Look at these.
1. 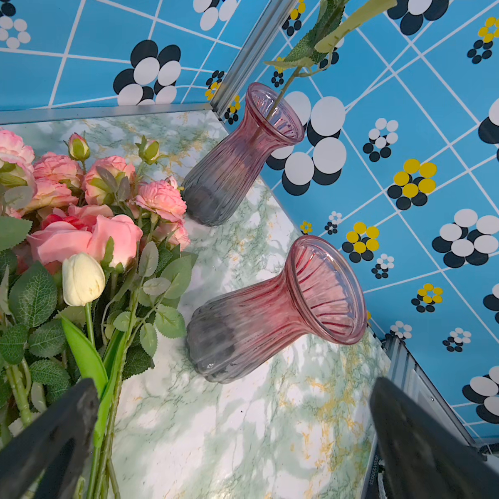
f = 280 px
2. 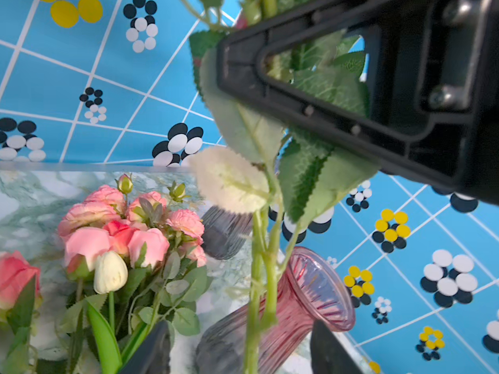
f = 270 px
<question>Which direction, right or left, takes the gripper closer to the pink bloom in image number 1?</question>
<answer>Left</answer>
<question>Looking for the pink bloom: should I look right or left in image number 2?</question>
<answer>Left</answer>
